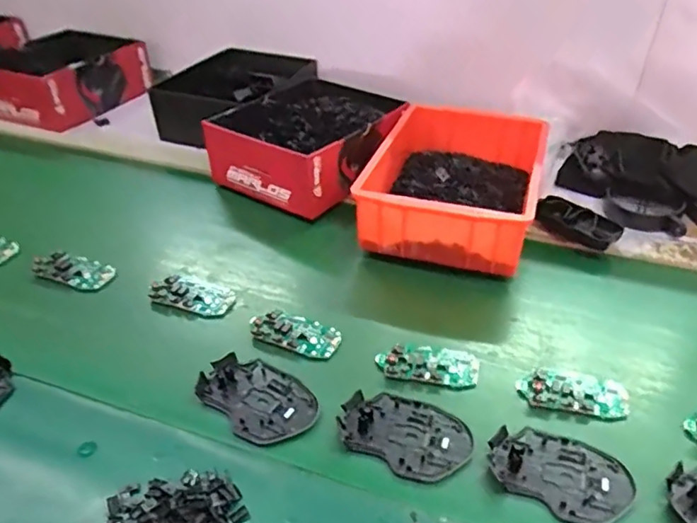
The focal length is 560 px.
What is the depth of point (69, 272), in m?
0.632
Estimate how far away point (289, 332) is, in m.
0.575
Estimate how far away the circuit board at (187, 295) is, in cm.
62.4
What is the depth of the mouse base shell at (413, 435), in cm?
48.9
